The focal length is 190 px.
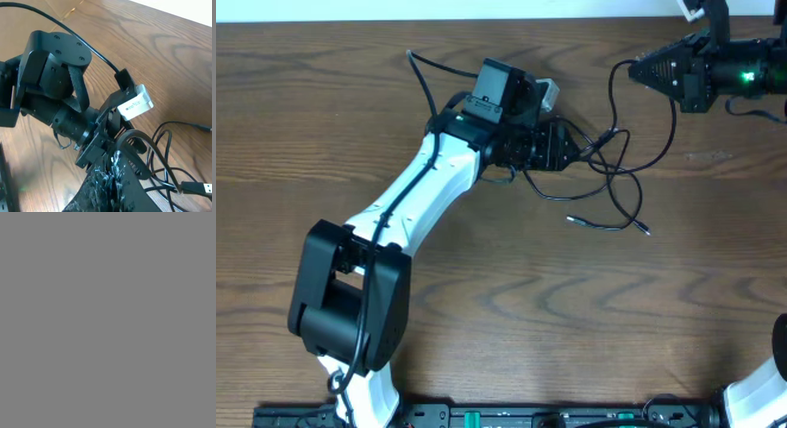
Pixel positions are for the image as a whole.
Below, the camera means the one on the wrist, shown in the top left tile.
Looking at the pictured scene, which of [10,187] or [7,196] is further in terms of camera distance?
[10,187]

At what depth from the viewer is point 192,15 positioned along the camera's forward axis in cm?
53.2

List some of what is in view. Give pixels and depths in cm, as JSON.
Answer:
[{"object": "white label", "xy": [135, 102], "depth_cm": 23.7}]

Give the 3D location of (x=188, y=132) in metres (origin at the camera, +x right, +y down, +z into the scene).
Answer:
(0.178, 0.056, 0.410)

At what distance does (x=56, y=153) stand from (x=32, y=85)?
1.243 ft

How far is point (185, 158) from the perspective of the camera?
0.389 m

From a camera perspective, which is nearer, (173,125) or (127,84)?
(127,84)

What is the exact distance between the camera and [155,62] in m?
0.539

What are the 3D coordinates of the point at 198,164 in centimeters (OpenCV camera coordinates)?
(18.2, 11.4, 37.3)

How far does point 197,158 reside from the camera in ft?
1.242

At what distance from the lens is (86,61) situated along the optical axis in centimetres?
22.0

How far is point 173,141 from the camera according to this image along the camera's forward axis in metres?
0.416

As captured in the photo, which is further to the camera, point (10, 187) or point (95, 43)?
point (95, 43)

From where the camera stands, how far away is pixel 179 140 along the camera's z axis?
411mm

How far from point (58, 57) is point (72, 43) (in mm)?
40

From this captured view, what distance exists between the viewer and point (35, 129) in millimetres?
654

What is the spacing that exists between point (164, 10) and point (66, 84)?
1.776 feet

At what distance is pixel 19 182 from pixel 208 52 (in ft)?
2.112
